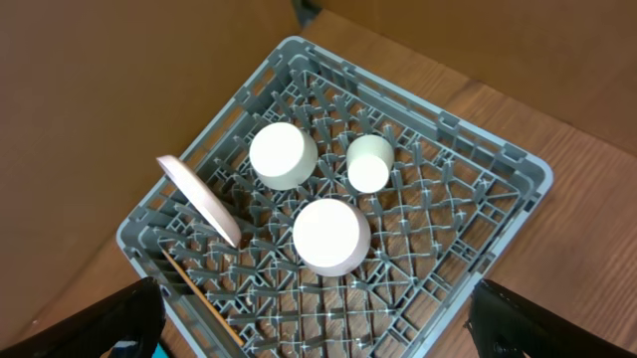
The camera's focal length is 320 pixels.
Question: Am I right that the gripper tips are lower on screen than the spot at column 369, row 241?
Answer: Yes.

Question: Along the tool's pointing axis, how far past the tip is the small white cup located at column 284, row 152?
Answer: 0.427m.

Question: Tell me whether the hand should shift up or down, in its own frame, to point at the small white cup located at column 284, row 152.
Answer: Down.

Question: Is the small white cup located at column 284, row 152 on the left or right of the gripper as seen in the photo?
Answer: Left.

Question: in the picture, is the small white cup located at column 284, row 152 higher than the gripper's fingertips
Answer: Yes.

